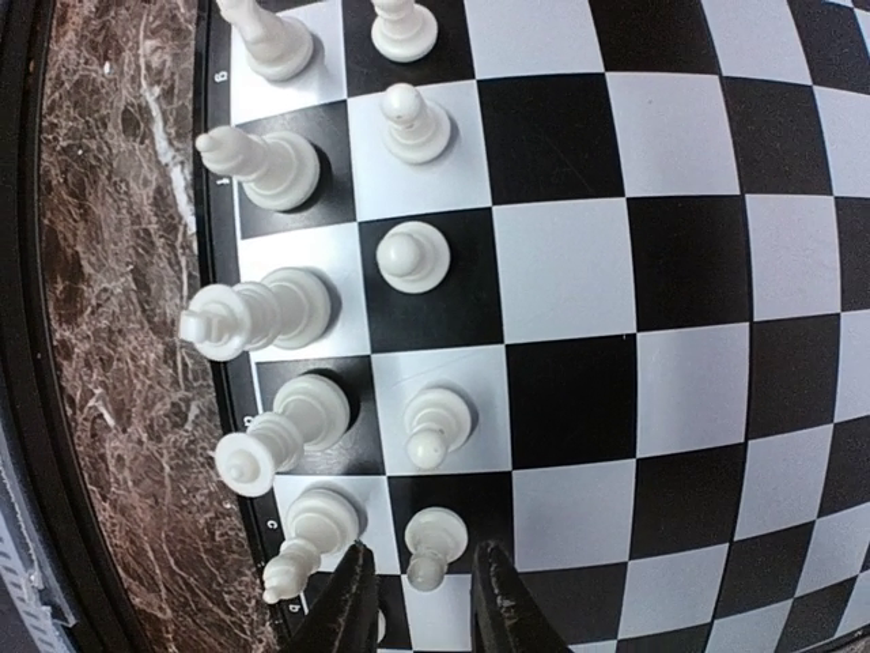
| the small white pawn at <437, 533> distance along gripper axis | 1.2 centimetres. |
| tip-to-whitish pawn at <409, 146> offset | Left 0.3 centimetres, up 8.1 centimetres, forward 4.2 centimetres. |
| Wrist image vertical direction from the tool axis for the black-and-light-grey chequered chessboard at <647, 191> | Up. |
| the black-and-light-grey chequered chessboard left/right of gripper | Right. |
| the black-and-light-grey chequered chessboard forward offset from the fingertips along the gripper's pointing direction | 3.9 centimetres. |
